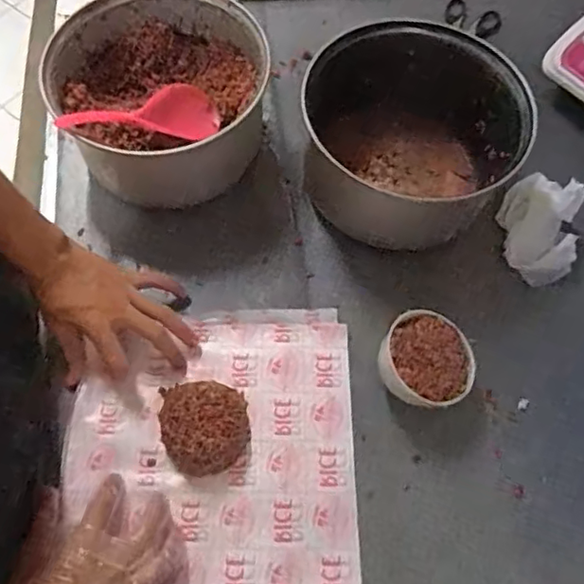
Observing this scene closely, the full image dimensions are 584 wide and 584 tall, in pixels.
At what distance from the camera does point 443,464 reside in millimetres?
577

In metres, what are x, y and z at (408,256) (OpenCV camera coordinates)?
(0.126, -0.039, 0.642)

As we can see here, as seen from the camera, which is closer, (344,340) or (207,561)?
(207,561)

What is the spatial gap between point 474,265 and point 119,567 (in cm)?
44.9

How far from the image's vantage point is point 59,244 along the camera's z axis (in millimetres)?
547

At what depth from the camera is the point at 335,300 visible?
0.632 metres

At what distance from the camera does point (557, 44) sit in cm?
70.9

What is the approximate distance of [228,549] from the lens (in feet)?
1.757

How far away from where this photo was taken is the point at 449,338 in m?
0.572

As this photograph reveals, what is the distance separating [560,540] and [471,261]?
27.7cm

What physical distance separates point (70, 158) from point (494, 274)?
51.1 centimetres

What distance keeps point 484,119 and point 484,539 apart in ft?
1.448

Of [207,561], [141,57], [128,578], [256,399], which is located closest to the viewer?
[128,578]

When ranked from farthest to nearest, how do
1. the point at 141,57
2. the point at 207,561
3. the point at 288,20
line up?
1. the point at 288,20
2. the point at 141,57
3. the point at 207,561

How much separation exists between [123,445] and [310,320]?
22.3 cm

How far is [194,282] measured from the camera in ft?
2.098

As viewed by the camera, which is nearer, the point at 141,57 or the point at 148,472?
the point at 148,472

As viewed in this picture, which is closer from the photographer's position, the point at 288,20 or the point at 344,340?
the point at 344,340

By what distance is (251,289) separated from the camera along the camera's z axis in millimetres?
636

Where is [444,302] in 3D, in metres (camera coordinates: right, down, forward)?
(0.160, 0.010, 0.627)

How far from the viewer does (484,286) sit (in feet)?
2.098

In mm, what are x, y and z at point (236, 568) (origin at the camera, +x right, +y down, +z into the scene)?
(-50, 244, 529)

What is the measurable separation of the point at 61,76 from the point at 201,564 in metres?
0.516
